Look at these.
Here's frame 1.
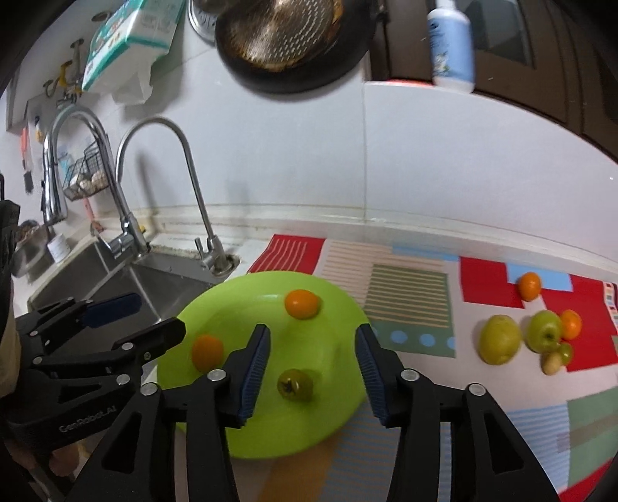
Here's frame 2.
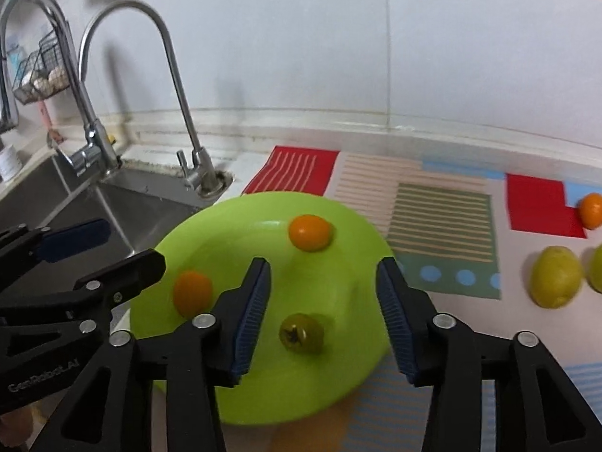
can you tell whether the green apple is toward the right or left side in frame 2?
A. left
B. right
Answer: B
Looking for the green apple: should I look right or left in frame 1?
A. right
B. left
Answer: A
